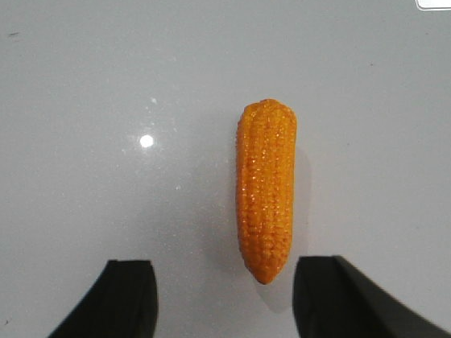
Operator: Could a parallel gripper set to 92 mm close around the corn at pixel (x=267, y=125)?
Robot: Yes
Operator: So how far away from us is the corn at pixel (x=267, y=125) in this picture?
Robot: About 11.1 in
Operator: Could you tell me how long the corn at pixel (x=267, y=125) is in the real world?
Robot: About 5.2 in
